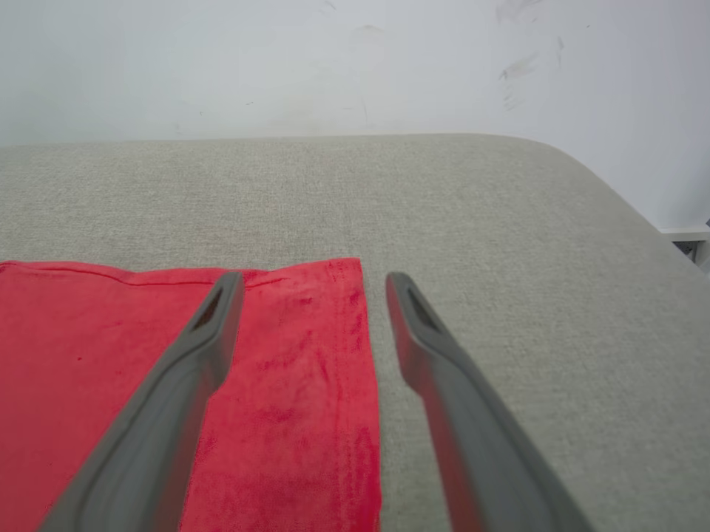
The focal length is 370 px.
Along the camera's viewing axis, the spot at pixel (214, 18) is 41.4 centimetres out.
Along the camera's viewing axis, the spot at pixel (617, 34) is 49.7 centimetres out.
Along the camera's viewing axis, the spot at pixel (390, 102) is 51.5 centimetres out.
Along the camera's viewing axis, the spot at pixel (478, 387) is 7.3 centimetres out.
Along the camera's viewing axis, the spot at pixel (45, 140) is 46.9 centimetres out.
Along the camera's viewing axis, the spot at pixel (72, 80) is 42.8 centimetres out.
